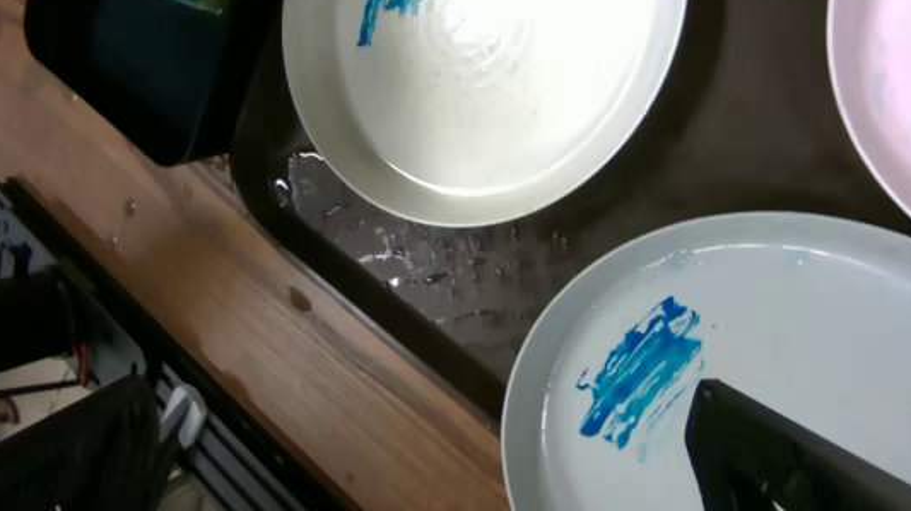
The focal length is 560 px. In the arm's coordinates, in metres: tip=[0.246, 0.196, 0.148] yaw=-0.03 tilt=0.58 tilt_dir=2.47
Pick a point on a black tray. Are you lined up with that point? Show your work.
Black tray: pixel (740, 146)
Spot straight below the gripper: (582, 268)
Offset right in the picture: about 0.051 m
Offset up in the picture: about 0.046 m
Picture right, in the arm's axes = (cos(yaw), sin(yaw)) = (cos(-0.03), sin(-0.03)) = (1.000, -0.030)
Picture up, in the arm's axes = (-sin(yaw), cos(yaw)) = (0.030, 1.000)
Move = offset right * picture right + offset up * picture up = 0.051 * (1.000, -0.030) + 0.046 * (0.030, 1.000) = (0.052, 0.044) m
Goal = tip + move = (0.246, 0.196) + (0.052, 0.044) = (0.298, 0.240) m
Distance to move = sqrt(0.052^2 + 0.044^2) = 0.068 m
Lined up (within 0.02 m)? 0.068 >= 0.02, so no
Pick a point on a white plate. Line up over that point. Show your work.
White plate: pixel (486, 7)
Spot straight below the gripper: (582, 268)
Offset right in the picture: about -0.052 m
Offset up in the picture: about 0.106 m
Picture right, in the arm's axes = (cos(yaw), sin(yaw)) = (cos(-0.03), sin(-0.03)) = (1.000, -0.030)
Picture up, in the arm's axes = (-sin(yaw), cos(yaw)) = (0.030, 1.000)
Move = offset right * picture right + offset up * picture up = -0.052 * (1.000, -0.030) + 0.106 * (0.030, 1.000) = (-0.049, 0.108) m
Goal = tip + move = (0.246, 0.196) + (-0.049, 0.108) = (0.197, 0.304) m
Distance to move = sqrt((-0.049)^2 + 0.108^2) = 0.119 m
Lined up already (within 0.02 m)? 0.119 >= 0.02, so no
